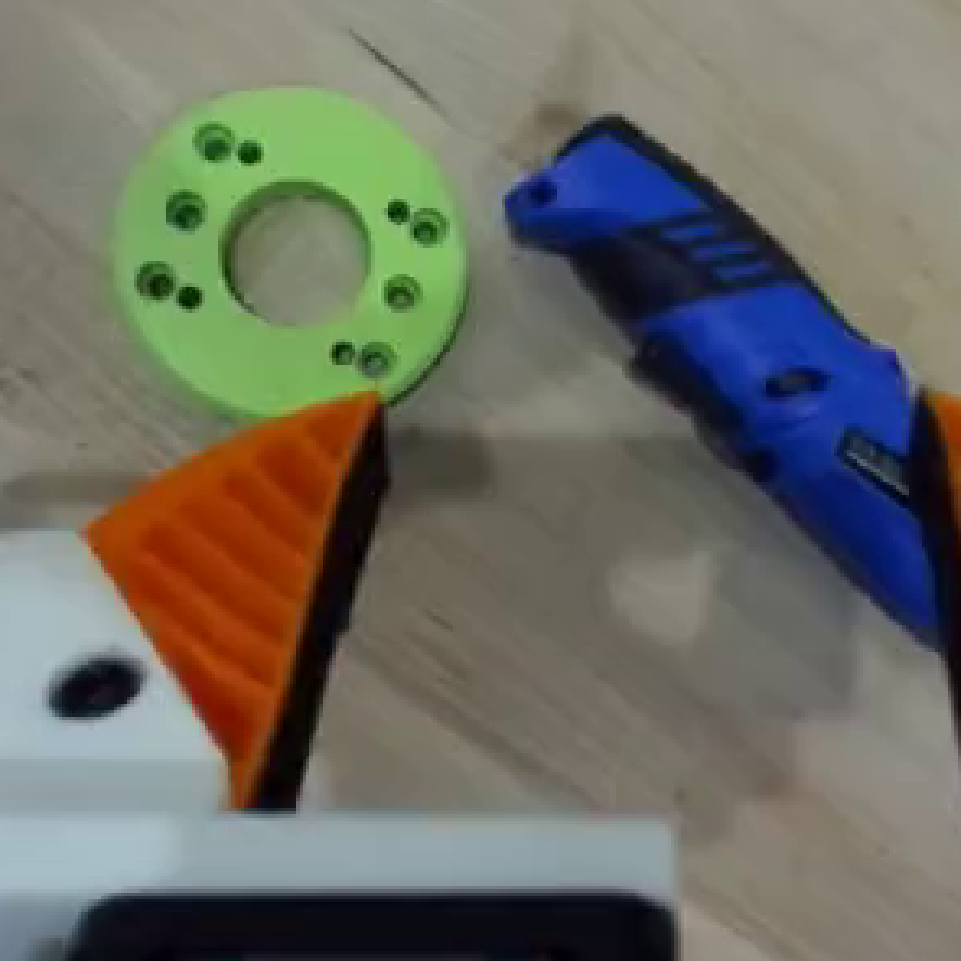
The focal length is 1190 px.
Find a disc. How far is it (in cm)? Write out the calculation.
Position in the image: (291, 249)
Opposite edges: (119, 266), (459, 235)
Span in pixels = √((459 - 119)² + (266 - 235)²) = 341 px
Actual span ≈ 8.5 cm
Distance = focal length · actual span / span in pixels = 1190 · 8.5 / 341 = 29.7 cm
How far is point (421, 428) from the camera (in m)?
0.327
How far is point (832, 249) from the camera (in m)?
0.359
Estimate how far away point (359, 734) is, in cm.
32.0
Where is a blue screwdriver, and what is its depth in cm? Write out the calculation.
Position in the image: (744, 379)
Opposite edges: (707, 437), (832, 309)
Span in pixels = √((832 - 707)² + (437 - 309)²) = 179 px
Actual span ≈ 4.7 cm
Distance = focal length · actual span / span in pixels = 1190 · 4.7 / 179 = 31.2 cm
